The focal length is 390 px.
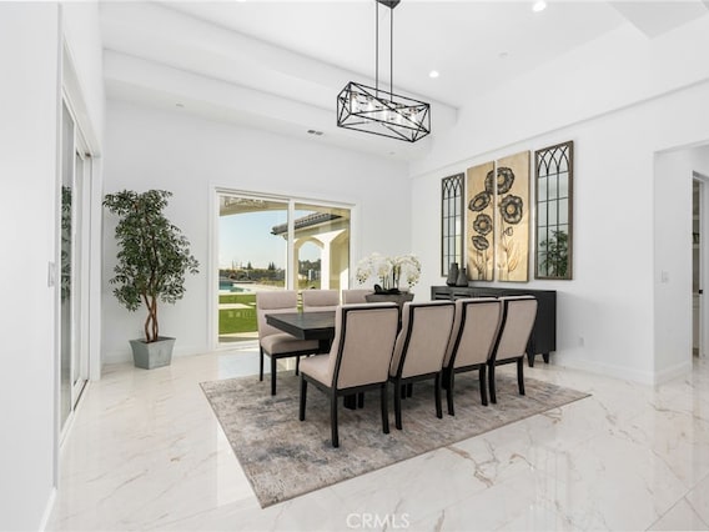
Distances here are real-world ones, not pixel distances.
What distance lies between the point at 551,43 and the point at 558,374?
11.5 feet

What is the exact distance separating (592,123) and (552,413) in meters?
3.16

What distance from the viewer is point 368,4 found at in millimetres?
3513

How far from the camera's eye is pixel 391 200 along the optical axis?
22.0 feet

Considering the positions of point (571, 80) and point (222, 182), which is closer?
point (571, 80)

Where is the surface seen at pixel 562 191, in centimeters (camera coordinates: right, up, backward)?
(242, 86, -448)

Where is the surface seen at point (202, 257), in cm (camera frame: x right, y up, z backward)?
(-195, 11, -511)

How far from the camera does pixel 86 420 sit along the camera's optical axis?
2.90 m

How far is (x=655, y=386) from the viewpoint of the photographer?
12.0ft

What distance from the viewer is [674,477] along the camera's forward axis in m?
2.03

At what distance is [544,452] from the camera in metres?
2.33

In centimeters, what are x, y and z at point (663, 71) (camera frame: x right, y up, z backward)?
(289, 182, -357)

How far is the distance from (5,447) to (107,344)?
376 cm

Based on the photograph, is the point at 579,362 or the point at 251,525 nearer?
the point at 251,525

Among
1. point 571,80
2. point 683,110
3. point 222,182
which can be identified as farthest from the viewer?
point 222,182

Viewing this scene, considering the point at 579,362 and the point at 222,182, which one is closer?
the point at 579,362

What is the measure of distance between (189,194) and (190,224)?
38 centimetres

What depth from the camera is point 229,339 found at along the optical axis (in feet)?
17.9

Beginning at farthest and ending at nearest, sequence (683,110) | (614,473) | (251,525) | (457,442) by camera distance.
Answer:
(683,110) → (457,442) → (614,473) → (251,525)

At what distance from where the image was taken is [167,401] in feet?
10.8

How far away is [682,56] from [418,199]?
385cm

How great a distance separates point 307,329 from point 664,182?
3.87 metres

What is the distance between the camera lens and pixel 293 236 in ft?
19.4
